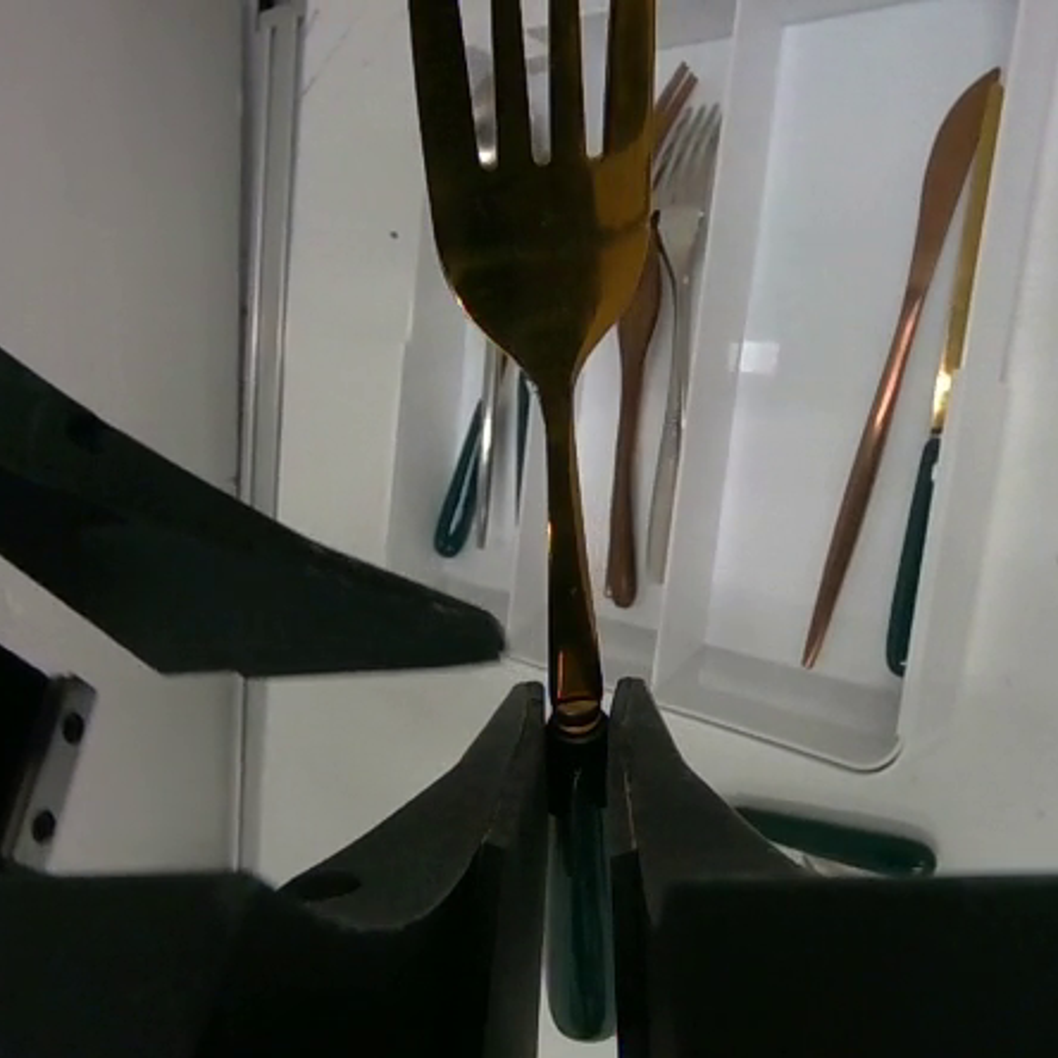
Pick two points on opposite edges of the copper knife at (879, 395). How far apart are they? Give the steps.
Real size ≈ 19.7 cm
Edge pixels: (808, 631), (974, 82)
Size in the image = √((974 − 808)² + (631 − 82)²) = 574 px
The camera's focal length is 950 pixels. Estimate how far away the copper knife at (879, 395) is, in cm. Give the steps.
Distance from the camera = focal length × real size / size in the image = 950 × 19.7 / 574 = 32.6 cm
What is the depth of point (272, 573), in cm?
16.8
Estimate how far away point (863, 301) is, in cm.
34.0
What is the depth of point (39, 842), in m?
0.175
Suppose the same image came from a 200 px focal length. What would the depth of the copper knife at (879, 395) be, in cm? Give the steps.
Distance from the camera = focal length × real size / size in the image = 200 × 19.7 / 574 = 6.9 cm
